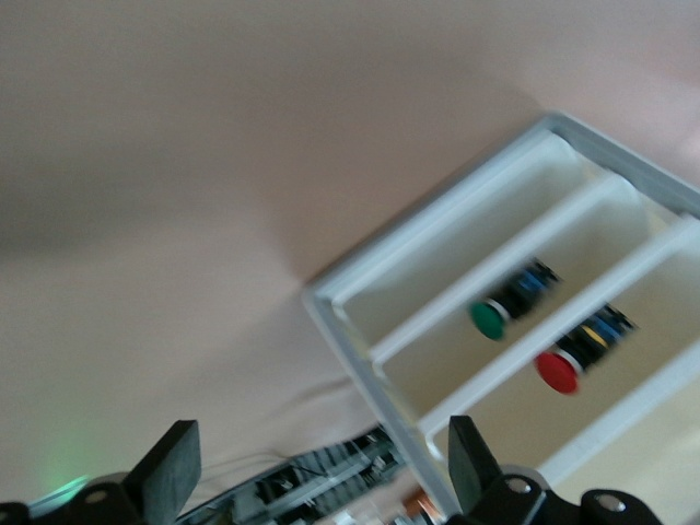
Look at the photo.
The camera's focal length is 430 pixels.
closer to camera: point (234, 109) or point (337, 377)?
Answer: Point (234, 109).
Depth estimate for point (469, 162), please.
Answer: 378 mm.
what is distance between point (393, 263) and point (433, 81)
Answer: 154 mm.
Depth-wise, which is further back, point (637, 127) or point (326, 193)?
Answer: Point (637, 127).
